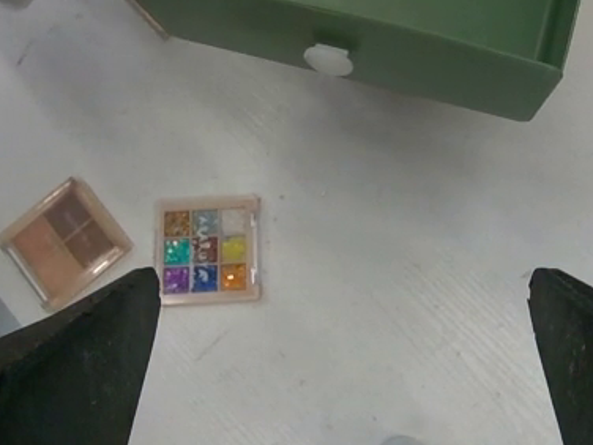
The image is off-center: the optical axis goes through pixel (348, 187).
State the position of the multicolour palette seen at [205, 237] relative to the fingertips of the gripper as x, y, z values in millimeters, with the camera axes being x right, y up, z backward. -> (-94, -10, -268)
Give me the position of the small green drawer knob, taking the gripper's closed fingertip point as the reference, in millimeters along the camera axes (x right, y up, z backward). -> (-5, 75, -108)
